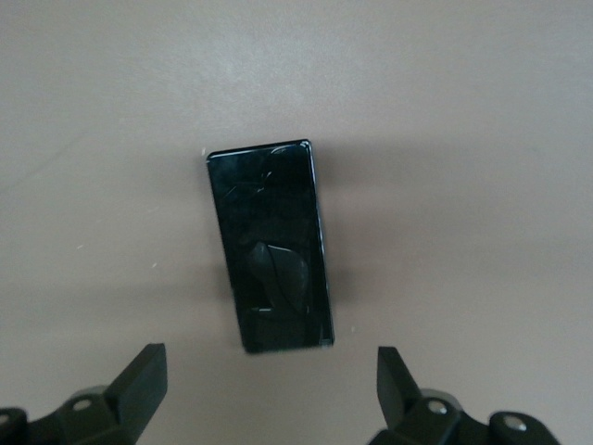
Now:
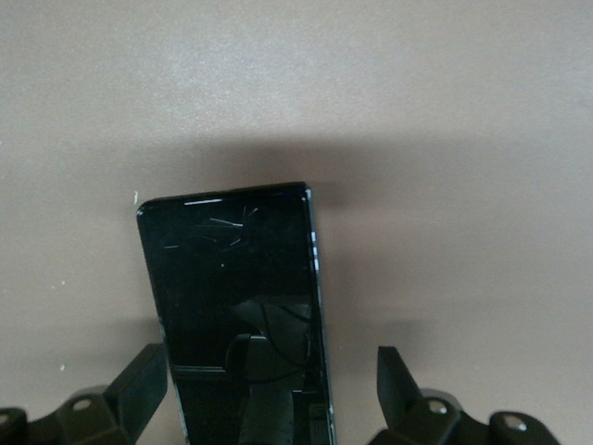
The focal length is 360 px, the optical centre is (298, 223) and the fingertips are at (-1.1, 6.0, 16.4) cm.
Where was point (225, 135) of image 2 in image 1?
[258, 112]
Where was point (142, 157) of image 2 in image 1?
[208, 126]
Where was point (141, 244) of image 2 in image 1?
[210, 188]
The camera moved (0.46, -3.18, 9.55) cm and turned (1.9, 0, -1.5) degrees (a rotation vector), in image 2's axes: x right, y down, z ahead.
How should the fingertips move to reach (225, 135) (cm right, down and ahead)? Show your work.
Same point in image 1: (258, 112)
Lens distortion: small
Without the rotation = (258, 112) rotated by (-1.9, 0, 1.5) degrees = (261, 124)
Shift in x = 261 − 225 = 36 px
Pixels from centre = 261 − 298 = -37 px
Depth = (focal length × move right − pixels from centre × move ahead) ÷ shift = (360 × 0.46 − (-37) × 9.55) ÷ 36 = (165.6 − (-353.35)) ÷ 36 = 518.95 ÷ 36 = 14.4 cm
Right of the camera = (x − centre x) × depth ÷ focal length = (225 − 298) × 14.4 ÷ 360 = -2.9 cm
Down from the camera = (y − centre y) × depth ÷ focal length = (135 − 223) × 14.4 ÷ 360 = -3.5 cm
From the fingertips = (right, down, depth) − fingertips = (-2.9, -3.5, 14.4) − (-1.1, 6.0, 16.4) = (-1.8, -9.5, -2.0) cm
Is that point where the fingertips would close? no
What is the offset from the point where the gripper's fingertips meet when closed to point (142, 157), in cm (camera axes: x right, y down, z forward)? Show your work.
Same point in image 1: (208, 126)
Lens distortion: small
Without the rotation = (208, 126) rotated by (-1.9, 0, 1.5) degrees = (211, 136)
Shift in x = 211 − 142 = 69 px
Pixels from centre = 211 − 298 = -87 px
Depth = (focal length × move right − pixels from centre × move ahead) ÷ shift = (360 × 0.46 − (-87) × 9.55) ÷ 69 = (165.6 − (-830.85)) ÷ 69 = 996.45 ÷ 69 = 14.4 cm
Right of the camera = (x − centre x) × depth ÷ focal length = (142 − 298) × 14.4 ÷ 360 = -6.2 cm
Down from the camera = (y − centre y) × depth ÷ focal length = (157 − 223) × 14.4 ÷ 360 = -2.6 cm
From the fingertips = (right, down, depth) − fingertips = (-6.2, -2.6, 14.4) − (-1.1, 6.0, 16.4) = (-5.1, -8.6, -2.0) cm
Is that point where the fingertips would close? no
